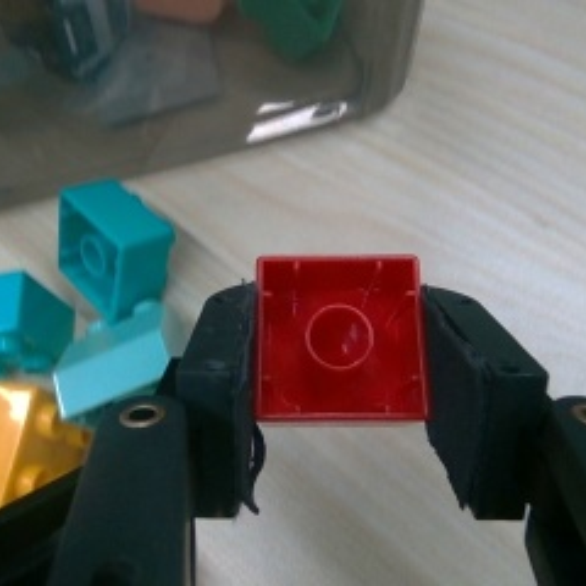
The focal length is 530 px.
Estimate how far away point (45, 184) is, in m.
0.191
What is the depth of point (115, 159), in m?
0.187
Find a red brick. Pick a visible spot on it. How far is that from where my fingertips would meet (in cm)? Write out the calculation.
Where the fingertips would meet: pixel (334, 323), depth ≈ 11.2 cm
Red brick: pixel (338, 338), depth ≈ 10.5 cm
Forward = object depth − fingertip depth = 10.5 − 11.2 = -0.7 cm
Right of the fingertips ≈ 0.0 cm
Down from the fingertips ≈ 0.2 cm
Straight-line distance = √(forward² + right² + down²) = √((-0.7)² + 0.0² + 0.2²) = 0.7 cm
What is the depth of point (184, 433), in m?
0.070
